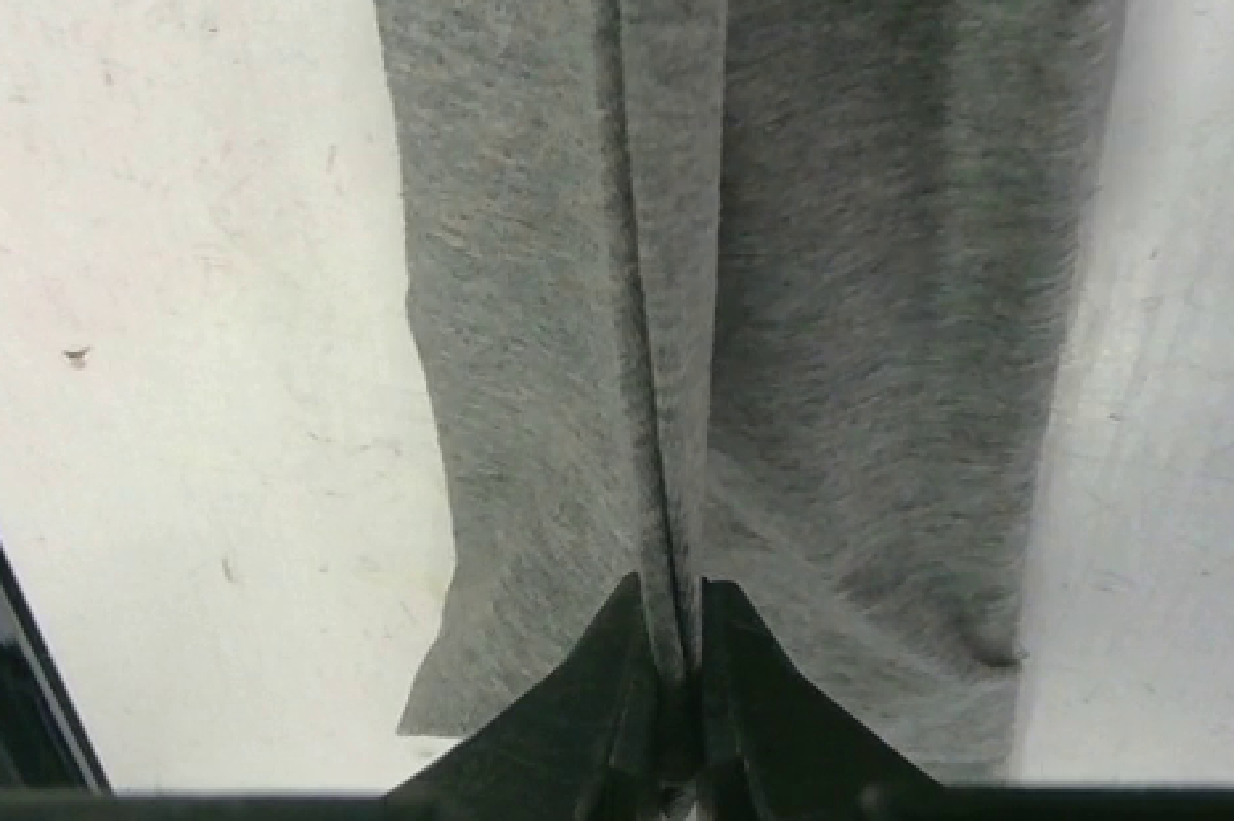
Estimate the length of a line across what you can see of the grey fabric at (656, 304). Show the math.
Physical span ≈ 9.4 cm
Edges: (411, 304), (1068, 304)
Apparent span = 1068 - 411 = 657 px
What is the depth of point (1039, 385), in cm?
15.6
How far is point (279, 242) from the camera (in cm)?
17.6
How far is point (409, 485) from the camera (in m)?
0.201
